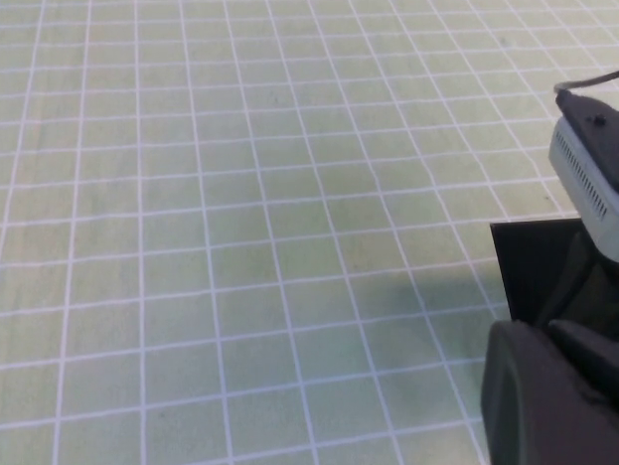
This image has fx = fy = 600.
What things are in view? A gridded surface, a black flat object, a grey device part with a wire, and dark gripper parts.
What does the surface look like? It is a pale, greenish-beige surface marked with a grid of light lines.
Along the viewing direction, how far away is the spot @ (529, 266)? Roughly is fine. It's roughly 0.37 meters from the lens.
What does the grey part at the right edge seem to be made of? It seems to be made of hard plastic or metal.
